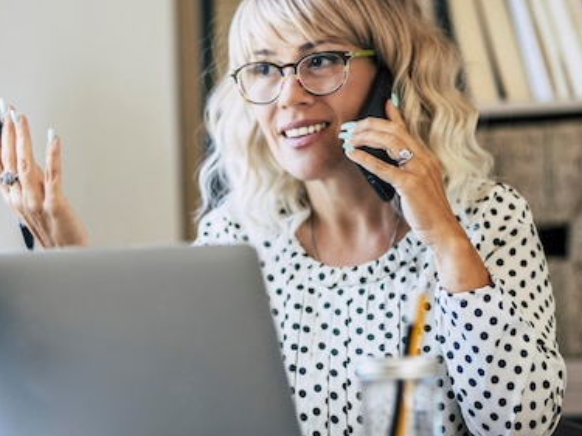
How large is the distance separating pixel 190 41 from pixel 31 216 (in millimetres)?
898

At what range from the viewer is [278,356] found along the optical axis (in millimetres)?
1160

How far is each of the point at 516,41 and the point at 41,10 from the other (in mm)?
908

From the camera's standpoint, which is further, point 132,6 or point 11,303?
point 132,6

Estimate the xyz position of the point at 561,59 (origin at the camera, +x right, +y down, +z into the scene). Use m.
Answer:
(0.50, -0.30, 2.44)

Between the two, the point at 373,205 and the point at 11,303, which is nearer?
the point at 11,303

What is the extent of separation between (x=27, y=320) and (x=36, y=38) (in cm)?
99

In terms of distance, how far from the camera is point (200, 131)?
2497mm

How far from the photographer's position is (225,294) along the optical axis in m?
1.14

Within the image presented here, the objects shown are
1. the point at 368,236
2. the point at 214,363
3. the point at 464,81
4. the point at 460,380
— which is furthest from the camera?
the point at 464,81

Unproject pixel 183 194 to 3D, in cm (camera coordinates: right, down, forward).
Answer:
(-21, -4, 248)

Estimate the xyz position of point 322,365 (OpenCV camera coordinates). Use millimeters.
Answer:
(42, 199, 1748)

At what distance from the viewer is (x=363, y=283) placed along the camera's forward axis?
181cm

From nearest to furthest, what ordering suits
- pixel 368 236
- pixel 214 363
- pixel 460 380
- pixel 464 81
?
pixel 214 363
pixel 460 380
pixel 368 236
pixel 464 81

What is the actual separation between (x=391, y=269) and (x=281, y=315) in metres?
0.17

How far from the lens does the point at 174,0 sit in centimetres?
249

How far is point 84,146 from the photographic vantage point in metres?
2.19

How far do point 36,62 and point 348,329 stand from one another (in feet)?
2.36

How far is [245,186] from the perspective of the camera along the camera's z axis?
2.00 meters

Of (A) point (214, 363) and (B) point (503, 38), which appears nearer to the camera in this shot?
(A) point (214, 363)

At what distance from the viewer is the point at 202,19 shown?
2537mm

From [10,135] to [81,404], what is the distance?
1.78ft

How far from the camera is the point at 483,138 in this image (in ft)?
8.07
